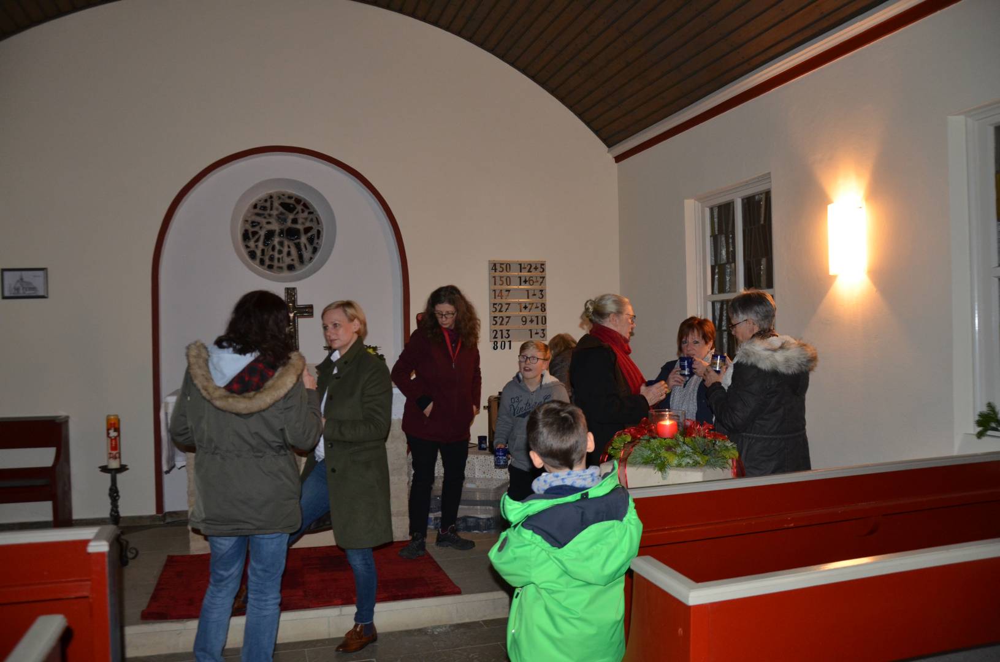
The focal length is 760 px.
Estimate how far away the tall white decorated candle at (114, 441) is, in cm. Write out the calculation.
Edges: (113, 414), (114, 469)
Physical size ≈ 38.6 cm
Size in pixels = √((114 − 113)² + (469 − 414)²) = 55 px
Distance from the camera = focal length × physical size / size in pixels = 760 × 38.6 / 55 = 533.4 cm
